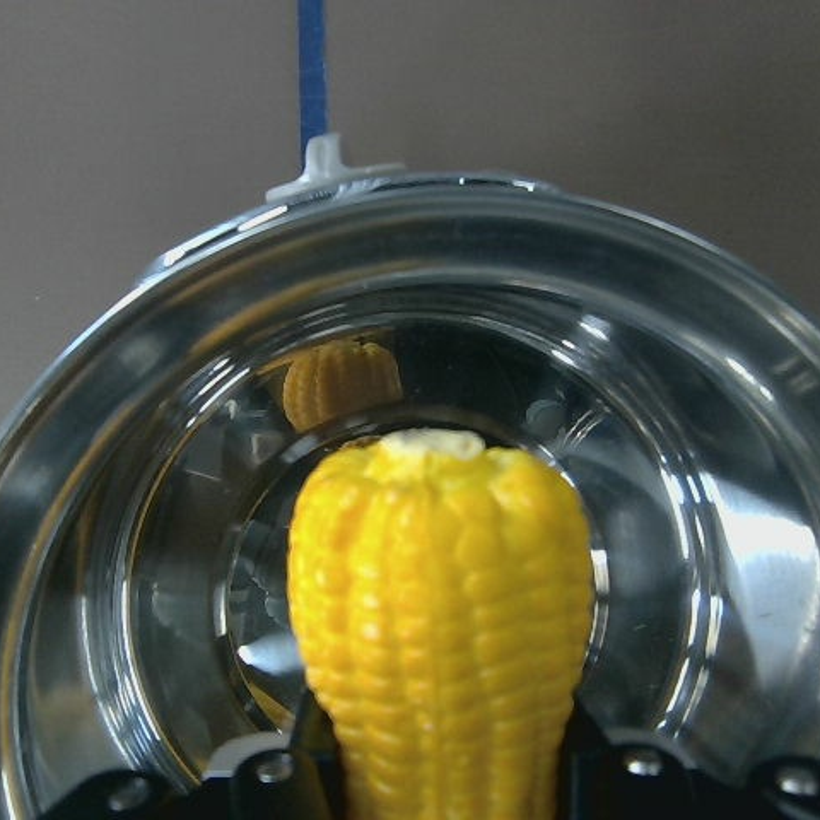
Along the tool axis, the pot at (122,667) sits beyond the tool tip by 5.4 centimeters.
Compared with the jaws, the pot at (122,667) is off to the left.
